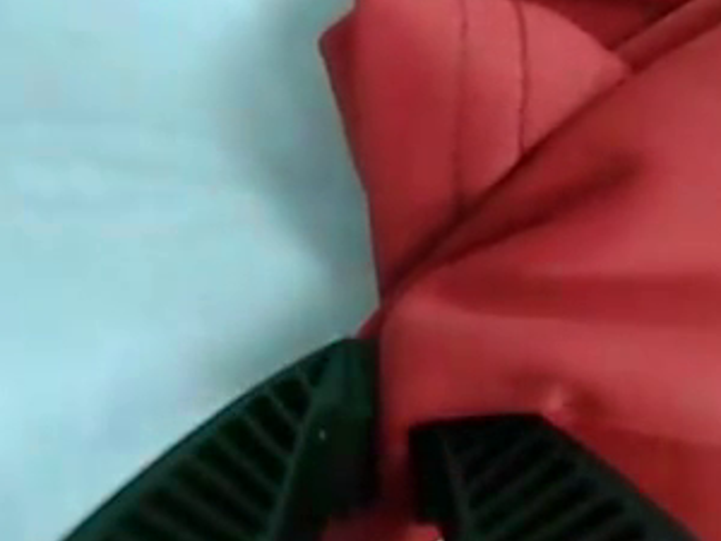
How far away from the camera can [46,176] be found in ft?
0.501

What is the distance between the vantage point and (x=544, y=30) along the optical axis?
12.9cm

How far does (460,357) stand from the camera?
0.414 feet

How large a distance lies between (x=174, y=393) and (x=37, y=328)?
0.069 ft

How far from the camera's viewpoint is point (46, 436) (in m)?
0.159

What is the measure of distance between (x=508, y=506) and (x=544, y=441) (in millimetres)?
13

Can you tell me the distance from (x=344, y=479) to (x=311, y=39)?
0.190 ft

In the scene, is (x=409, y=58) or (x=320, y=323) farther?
(x=320, y=323)

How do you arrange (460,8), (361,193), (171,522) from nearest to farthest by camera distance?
(171,522) → (460,8) → (361,193)

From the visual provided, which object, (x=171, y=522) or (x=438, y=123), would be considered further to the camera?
(x=438, y=123)

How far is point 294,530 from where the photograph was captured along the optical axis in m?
0.109

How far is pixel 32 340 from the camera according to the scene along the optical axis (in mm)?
157

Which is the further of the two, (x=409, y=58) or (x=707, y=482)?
(x=707, y=482)

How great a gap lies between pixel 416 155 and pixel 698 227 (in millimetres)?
36

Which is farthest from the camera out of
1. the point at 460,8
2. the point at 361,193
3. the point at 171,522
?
the point at 361,193

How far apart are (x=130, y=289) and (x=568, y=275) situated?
62mm

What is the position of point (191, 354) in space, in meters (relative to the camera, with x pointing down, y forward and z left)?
(0.012, 0.154, 0.023)

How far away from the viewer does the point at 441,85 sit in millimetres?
129

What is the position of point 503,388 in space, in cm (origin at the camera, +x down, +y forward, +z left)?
(1.4, 12.6, -1.7)

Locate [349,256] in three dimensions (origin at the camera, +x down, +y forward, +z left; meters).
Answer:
(-0.002, 0.150, 0.001)

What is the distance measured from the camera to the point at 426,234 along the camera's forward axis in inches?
5.34

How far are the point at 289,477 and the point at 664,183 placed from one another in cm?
5.7

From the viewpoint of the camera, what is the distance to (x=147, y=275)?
15.3 cm
